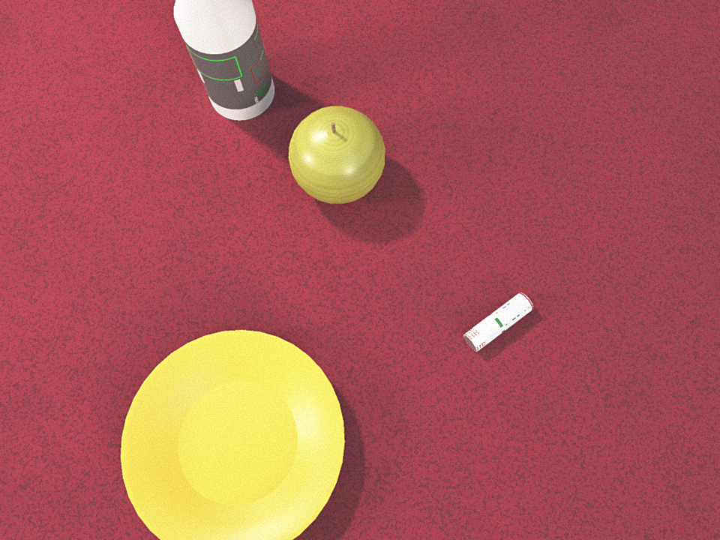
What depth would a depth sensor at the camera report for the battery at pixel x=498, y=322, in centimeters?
Roughly 42.7 cm from the viewpoint.
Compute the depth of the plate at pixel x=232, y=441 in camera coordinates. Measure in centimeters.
I'd estimate 41.7 cm.
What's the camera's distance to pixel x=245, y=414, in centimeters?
About 42.2 cm from the camera.
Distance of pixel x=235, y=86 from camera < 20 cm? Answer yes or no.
no
